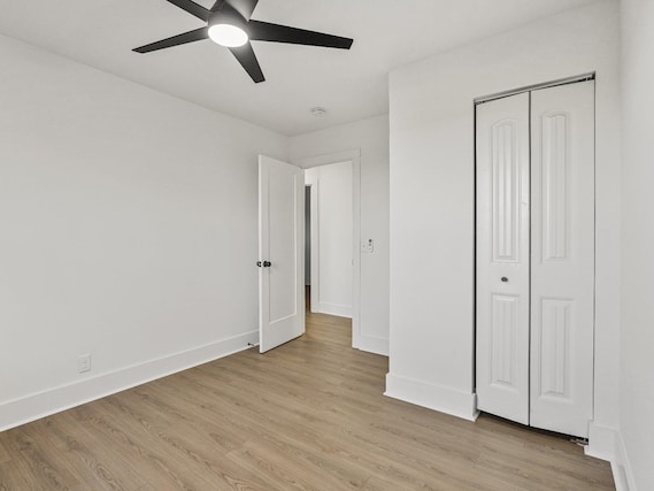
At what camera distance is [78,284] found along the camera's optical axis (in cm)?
246

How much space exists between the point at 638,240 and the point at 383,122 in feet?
8.73

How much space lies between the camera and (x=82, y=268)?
2478 millimetres

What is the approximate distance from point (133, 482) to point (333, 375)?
173 cm

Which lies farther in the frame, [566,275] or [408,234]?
[408,234]

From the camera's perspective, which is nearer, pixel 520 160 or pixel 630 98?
pixel 630 98

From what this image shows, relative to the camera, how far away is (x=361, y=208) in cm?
383

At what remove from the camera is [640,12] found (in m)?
1.45

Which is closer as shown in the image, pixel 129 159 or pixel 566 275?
pixel 566 275

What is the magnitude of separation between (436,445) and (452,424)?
30 cm

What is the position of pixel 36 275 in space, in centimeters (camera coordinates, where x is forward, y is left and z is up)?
(224, 204, -21)

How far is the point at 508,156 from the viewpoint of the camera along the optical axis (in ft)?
7.22

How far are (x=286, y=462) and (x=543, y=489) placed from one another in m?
1.29

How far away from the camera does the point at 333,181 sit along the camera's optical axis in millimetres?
5407

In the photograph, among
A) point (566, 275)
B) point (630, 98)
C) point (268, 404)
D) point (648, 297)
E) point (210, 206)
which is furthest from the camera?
point (210, 206)

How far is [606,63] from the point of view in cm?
192

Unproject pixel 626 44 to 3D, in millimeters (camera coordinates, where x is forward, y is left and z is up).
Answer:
(1714, -1503, 1010)

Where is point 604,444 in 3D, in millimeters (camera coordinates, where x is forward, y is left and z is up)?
(1905, -1547, -1114)

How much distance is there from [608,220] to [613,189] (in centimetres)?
17

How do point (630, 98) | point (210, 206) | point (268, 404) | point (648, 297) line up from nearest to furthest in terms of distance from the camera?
1. point (648, 297)
2. point (630, 98)
3. point (268, 404)
4. point (210, 206)

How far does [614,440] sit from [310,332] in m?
3.11

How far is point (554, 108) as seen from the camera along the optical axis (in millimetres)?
2064

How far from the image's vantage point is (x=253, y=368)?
10.4ft
